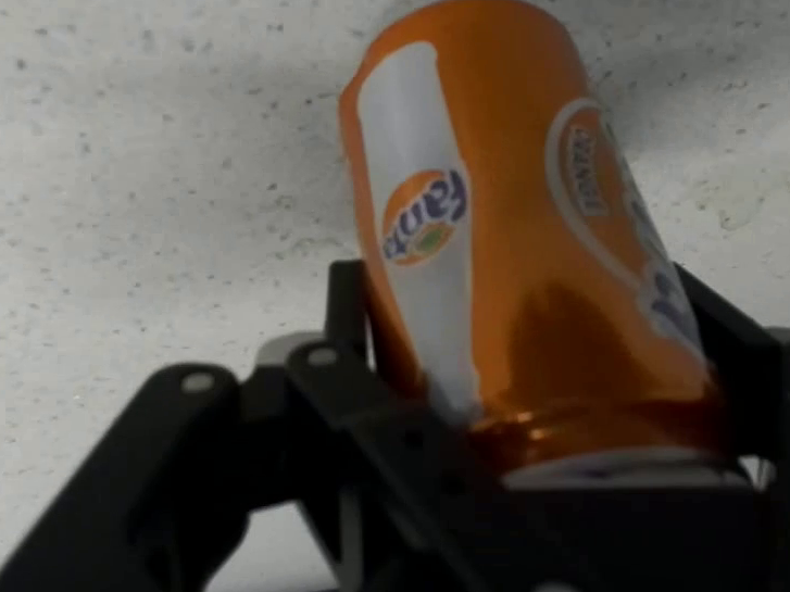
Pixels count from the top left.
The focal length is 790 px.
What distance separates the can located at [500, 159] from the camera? The can located at [500, 159] lies at roughly 143 millimeters from the camera.
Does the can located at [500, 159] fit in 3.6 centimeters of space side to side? no
